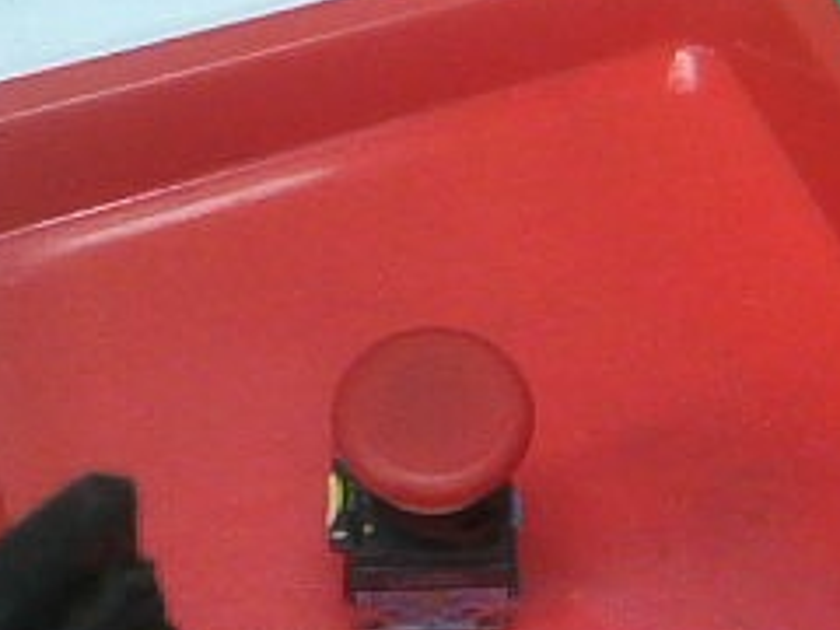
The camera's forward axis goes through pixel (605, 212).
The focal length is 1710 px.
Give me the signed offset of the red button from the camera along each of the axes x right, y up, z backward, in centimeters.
(-3.2, -3.7, -32.3)
